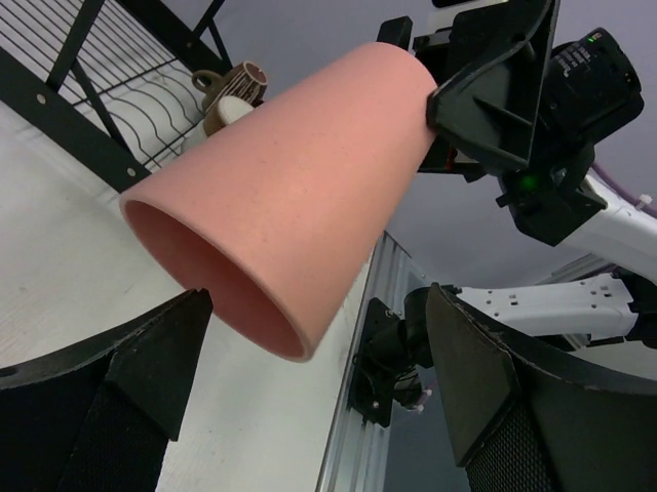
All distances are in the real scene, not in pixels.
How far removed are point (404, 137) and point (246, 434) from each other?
345 mm

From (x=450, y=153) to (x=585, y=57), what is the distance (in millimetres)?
123

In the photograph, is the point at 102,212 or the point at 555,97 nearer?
the point at 555,97

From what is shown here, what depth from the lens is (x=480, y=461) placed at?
0.324 ft

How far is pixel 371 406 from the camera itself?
52.0 centimetres

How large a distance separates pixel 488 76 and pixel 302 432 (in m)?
0.392

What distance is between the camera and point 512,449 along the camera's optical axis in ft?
0.275

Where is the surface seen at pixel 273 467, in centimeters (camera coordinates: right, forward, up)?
(-6.1, 39.4, -21.7)

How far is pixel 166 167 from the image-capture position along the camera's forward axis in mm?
125

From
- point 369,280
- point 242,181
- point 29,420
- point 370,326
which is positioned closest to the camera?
point 29,420

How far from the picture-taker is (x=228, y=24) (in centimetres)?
65.1

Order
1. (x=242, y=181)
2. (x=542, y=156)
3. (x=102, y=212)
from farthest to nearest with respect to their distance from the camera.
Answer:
(x=102, y=212) → (x=542, y=156) → (x=242, y=181)

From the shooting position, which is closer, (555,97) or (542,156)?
(555,97)

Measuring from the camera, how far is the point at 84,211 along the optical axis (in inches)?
15.33

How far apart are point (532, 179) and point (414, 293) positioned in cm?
23.7

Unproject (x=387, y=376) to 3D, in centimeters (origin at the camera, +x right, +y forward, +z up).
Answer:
(7.2, 55.0, -17.6)

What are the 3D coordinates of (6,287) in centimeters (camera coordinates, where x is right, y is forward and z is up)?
(-25.9, 31.2, -3.0)

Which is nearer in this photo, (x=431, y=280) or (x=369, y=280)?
(x=369, y=280)

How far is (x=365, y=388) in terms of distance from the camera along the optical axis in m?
0.530

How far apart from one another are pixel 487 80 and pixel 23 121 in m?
0.430

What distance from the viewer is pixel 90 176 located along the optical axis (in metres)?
0.413

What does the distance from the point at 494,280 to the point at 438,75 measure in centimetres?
63.7

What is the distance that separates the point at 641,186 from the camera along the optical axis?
0.653m
